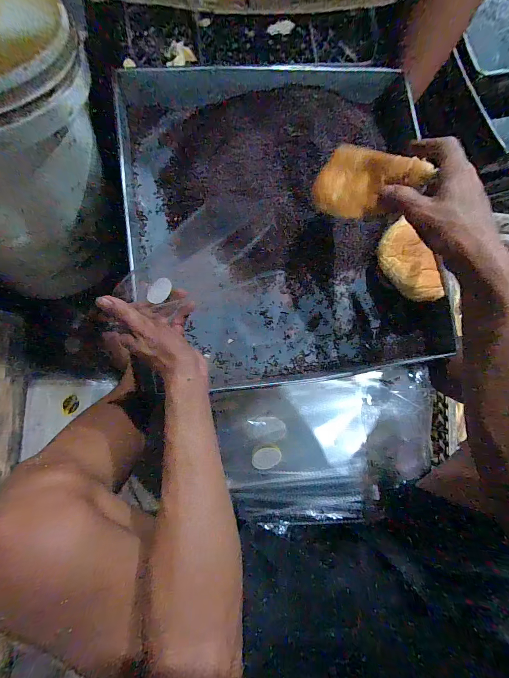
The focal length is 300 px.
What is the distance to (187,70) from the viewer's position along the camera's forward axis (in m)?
0.434

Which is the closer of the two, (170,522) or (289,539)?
(170,522)

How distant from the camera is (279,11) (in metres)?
0.463

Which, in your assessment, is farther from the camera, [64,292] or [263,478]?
[64,292]

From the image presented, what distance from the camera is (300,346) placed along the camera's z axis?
463mm

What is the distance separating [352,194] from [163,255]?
0.899ft

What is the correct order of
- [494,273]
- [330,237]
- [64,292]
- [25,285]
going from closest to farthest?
[494,273]
[330,237]
[25,285]
[64,292]

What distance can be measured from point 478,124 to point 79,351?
947mm

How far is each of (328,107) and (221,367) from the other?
449 millimetres

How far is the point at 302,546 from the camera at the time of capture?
0.394m

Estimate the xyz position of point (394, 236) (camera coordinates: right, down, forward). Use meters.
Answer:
(0.209, -0.152, 0.443)

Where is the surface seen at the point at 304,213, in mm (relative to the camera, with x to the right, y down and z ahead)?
(79, -199, 470)

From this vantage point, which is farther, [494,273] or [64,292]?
[64,292]

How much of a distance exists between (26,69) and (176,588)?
49.3cm

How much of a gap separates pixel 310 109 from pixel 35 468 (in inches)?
23.91

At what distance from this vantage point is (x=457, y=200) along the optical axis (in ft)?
0.886

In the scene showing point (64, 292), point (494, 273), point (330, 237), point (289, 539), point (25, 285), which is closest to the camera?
point (494, 273)

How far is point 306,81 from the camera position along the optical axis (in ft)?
1.525

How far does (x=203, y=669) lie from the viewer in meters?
0.224

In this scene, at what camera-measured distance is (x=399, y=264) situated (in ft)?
1.444

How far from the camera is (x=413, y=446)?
1.393 feet

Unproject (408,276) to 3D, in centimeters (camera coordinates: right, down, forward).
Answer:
(22.6, -9.1, 43.6)

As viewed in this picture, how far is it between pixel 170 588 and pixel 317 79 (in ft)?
2.195
